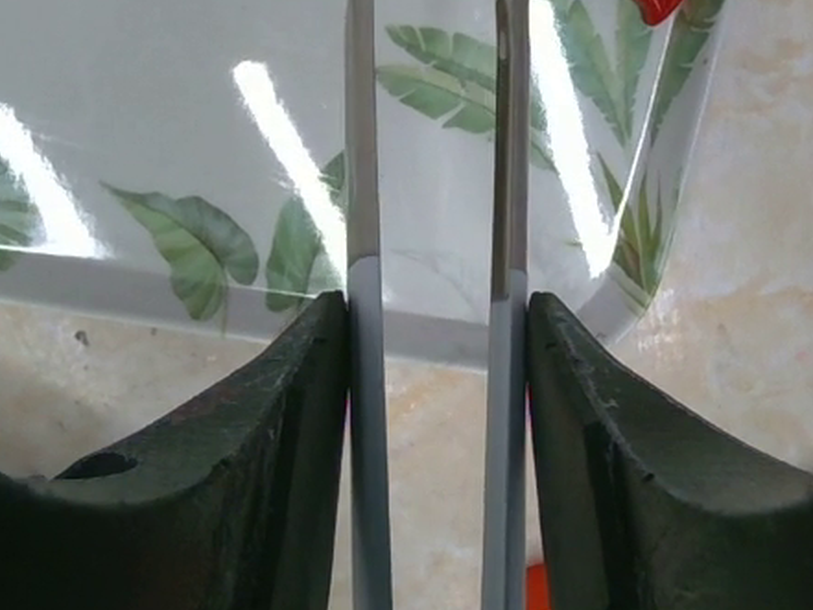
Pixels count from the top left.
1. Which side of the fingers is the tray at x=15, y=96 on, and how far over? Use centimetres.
Left 13.8 centimetres
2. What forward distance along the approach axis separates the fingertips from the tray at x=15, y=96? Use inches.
4.2 inches
